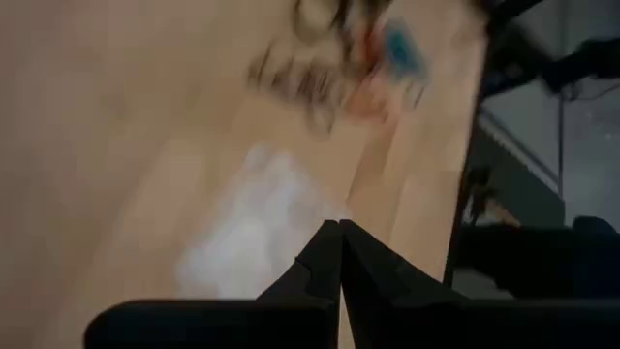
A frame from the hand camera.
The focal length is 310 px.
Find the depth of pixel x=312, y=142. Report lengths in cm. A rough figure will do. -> Approximately 40 centimetres.
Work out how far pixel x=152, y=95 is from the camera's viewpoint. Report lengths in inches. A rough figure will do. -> Approximately 12 inches.
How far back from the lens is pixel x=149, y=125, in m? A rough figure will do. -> Approximately 0.30 metres.
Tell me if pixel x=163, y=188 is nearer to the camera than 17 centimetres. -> No.
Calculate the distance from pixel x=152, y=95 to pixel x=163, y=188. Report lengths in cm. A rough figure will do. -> Approximately 9 centimetres.
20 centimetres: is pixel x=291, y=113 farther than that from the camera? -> Yes.
